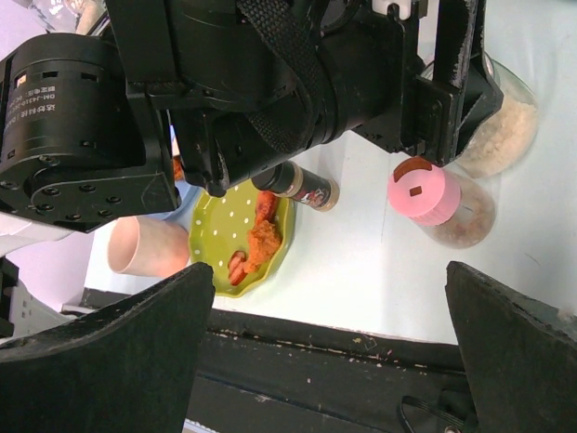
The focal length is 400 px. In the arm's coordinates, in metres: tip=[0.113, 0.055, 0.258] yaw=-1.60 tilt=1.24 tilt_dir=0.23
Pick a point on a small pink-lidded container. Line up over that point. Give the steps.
Small pink-lidded container: at (435, 197)
Spot straight below the gripper: (504, 306)
Error right in the picture ≈ -0.013 m
Error up in the picture ≈ 0.072 m
Picture right, in the arm's axes = (cos(yaw), sin(yaw)) = (cos(-1.60), sin(-1.60)) = (-0.029, -1.000)
Picture up, in the arm's axes = (-sin(yaw), cos(yaw)) = (1.000, -0.029)
Move = error right · picture right + error up · picture up = -0.013 · (-0.029, -1.000) + 0.072 · (1.000, -0.029) = (0.072, 0.011) m
Goal = tip + move = (0.113, 0.055) + (0.072, 0.011) = (0.185, 0.066) m
Distance to move = √(0.072² + 0.011²) = 0.073 m
Lined up before moving (within 0.02 m)? 0.073 ≥ 0.02, so no
